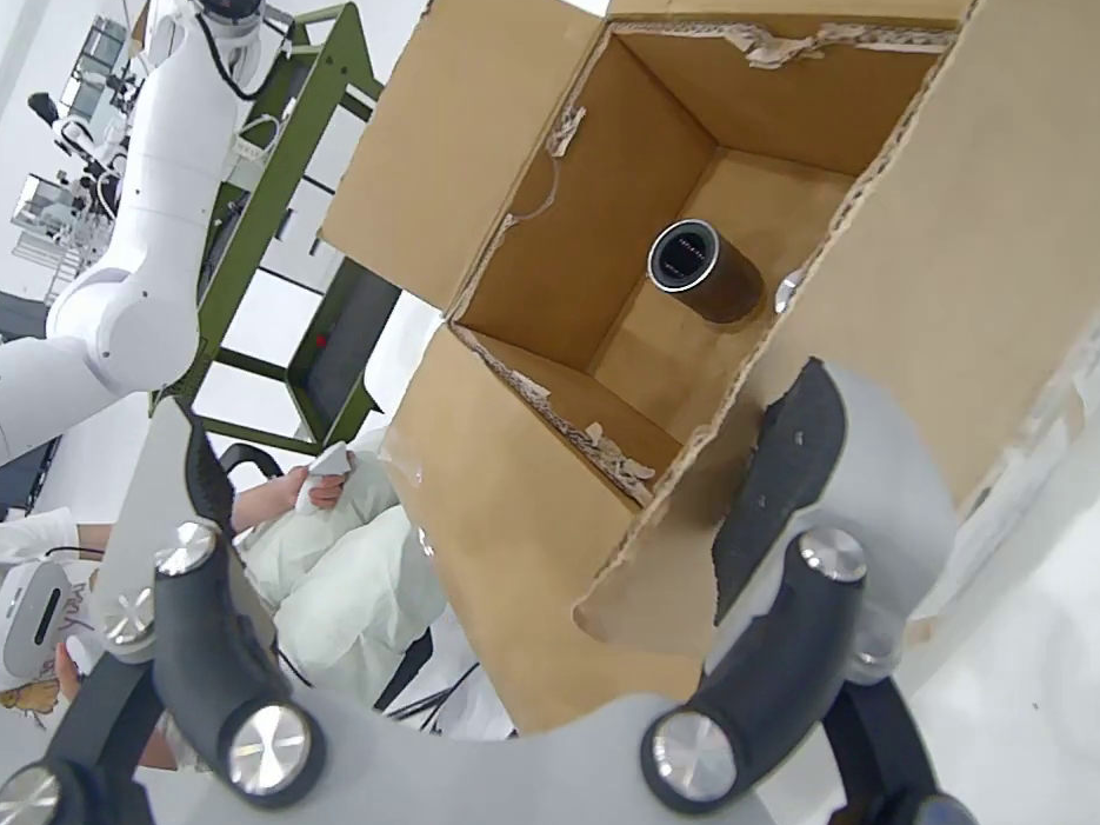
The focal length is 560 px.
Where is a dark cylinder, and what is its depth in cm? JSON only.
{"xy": [708, 295], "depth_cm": 37.3}
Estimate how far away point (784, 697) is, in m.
0.06
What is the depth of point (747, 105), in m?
0.35
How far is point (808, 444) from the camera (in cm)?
8.6
